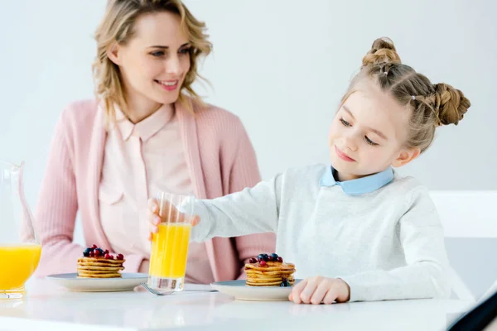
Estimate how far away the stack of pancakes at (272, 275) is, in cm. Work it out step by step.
Edge pixels: (244, 272), (295, 271)
Actual size ≈ 7.7 cm
Size in pixels = √((295 - 244)² + (272 - 271)²) = 51 px
Focal length ≈ 1310 px
Depth = focal length × actual size / size in pixels = 1310 × 7.7 / 51 = 197.8 cm
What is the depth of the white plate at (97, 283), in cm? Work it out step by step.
Edge pixels: (48, 279), (148, 278)
Actual size ≈ 15.9 cm
Size in pixels = √((148 - 48)² + (279 - 278)²) = 100 px
Depth = focal length × actual size / size in pixels = 1310 × 15.9 / 100 = 208.3 cm
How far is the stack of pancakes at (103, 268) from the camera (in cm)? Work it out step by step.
Edge pixels: (77, 267), (123, 267)
Actual size ≈ 7.6 cm
Size in pixels = 123 - 77 = 46 px
Depth = focal length × actual size / size in pixels = 1310 × 7.6 / 46 = 216.4 cm
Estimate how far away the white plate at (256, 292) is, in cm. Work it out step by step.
Edge pixels: (210, 284), (290, 292)
Actual size ≈ 12.0 cm
Size in pixels = √((290 - 210)² + (292 - 284)²) = 80 px
Depth = focal length × actual size / size in pixels = 1310 × 12.0 / 80 = 196.5 cm
